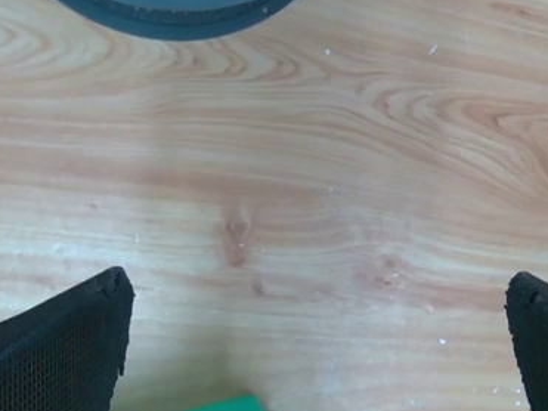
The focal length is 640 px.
Operator: At what distance from the camera does the spot at pixel [535, 228] appear?
Robot: 15.2 inches
Operator: What's the range from the camera to the spot at pixel [287, 37]?
Robot: 14.1 inches
Operator: How far off is the spot at pixel [176, 132] from whoever took this picture?
Robot: 13.8 inches
Operator: The spot at pixel [355, 377] is how far from the camera?
Robot: 14.6 inches
